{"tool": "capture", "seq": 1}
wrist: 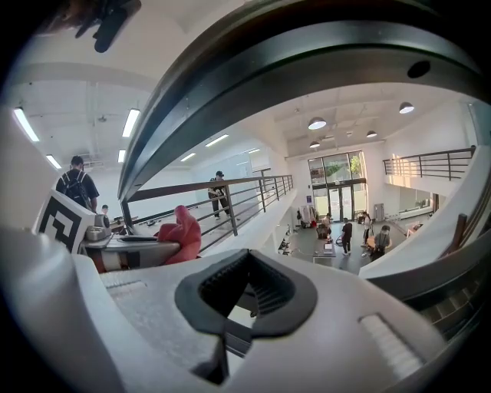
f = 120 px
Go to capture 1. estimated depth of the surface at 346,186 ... 5.50 m
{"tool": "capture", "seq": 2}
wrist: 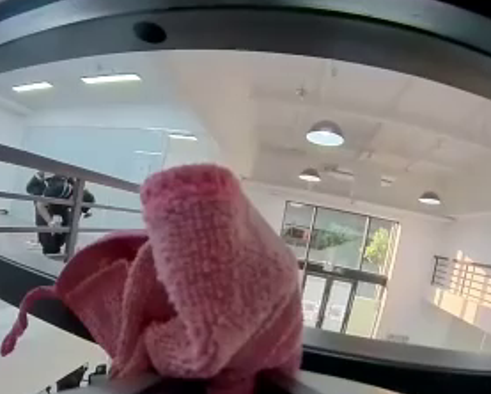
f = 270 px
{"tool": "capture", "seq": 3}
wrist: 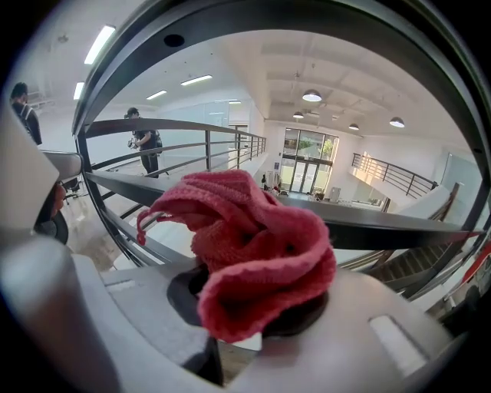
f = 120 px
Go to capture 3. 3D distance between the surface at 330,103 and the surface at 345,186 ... 5.08 m
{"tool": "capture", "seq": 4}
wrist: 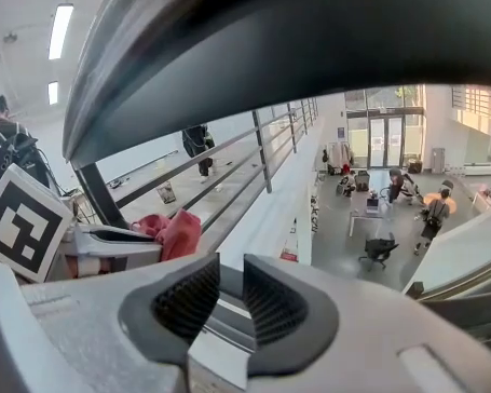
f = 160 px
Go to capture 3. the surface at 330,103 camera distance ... 3.91 m
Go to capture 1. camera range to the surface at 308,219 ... 6.23 m
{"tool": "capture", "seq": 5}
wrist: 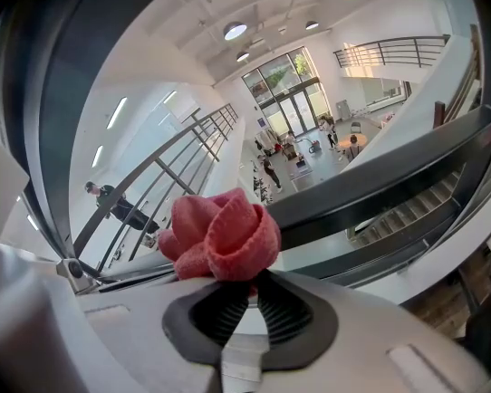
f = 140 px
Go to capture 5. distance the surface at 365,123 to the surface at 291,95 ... 3.80 m
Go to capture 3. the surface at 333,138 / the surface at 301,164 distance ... 2.65 m
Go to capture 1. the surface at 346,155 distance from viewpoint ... 5.27 m
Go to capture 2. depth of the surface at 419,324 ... 6.24 m
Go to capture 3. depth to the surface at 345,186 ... 6.25 m
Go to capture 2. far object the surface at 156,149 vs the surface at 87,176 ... The surface at 156,149
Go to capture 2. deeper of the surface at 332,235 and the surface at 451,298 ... The surface at 332,235
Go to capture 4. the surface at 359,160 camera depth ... 6.08 m
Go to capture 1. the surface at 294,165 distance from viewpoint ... 6.55 m
